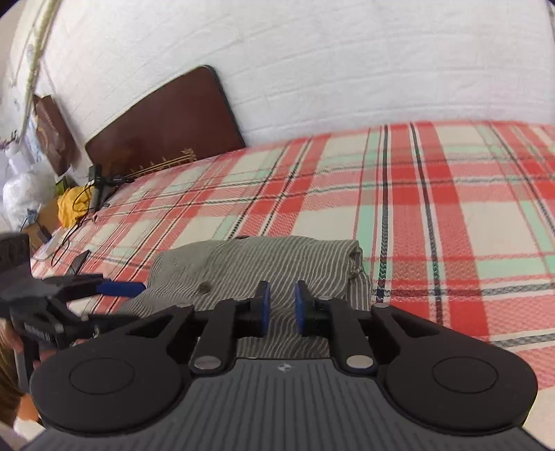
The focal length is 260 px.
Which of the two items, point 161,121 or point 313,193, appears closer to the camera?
point 313,193

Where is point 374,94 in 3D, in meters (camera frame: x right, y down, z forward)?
(0.185, -0.265, 0.464)

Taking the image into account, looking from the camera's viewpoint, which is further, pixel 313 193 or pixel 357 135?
pixel 357 135

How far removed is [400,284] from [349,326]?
0.494 feet

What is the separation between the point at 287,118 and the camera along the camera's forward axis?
0.570 m

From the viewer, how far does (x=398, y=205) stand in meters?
0.281

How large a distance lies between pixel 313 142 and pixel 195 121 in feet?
1.149

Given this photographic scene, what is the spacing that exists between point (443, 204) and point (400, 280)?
0.384ft

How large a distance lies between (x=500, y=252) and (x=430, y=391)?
0.726 feet

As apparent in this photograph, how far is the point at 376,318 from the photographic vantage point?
3.28 inches

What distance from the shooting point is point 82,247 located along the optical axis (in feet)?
1.870

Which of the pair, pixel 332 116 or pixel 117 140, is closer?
pixel 332 116

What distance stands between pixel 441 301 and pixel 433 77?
441mm

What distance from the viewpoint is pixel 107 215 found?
0.678 m

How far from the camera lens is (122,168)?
897mm

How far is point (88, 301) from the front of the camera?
347 mm

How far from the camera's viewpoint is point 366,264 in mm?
236

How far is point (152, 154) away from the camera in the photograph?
2.551 ft

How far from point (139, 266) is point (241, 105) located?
0.435 metres

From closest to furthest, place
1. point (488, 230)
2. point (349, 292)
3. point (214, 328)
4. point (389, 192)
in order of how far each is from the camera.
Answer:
point (214, 328)
point (349, 292)
point (488, 230)
point (389, 192)

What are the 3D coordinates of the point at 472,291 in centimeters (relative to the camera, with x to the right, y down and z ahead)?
(15.7, 5.7, 16.9)

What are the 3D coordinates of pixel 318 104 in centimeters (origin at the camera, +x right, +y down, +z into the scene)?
(7.5, -25.9, 52.3)

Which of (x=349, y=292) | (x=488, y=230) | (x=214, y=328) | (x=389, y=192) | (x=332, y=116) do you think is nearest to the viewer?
(x=214, y=328)
